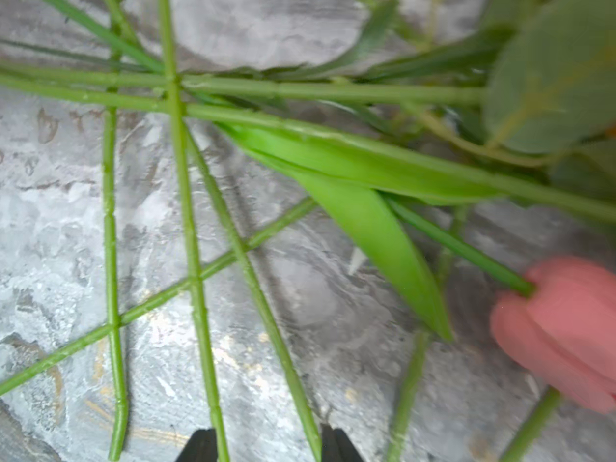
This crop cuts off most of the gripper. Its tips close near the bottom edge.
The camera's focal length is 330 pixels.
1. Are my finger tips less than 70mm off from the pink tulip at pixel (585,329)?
No.
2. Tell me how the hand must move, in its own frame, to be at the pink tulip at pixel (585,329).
Right: 91mm, up: 27mm, forward: 16mm.
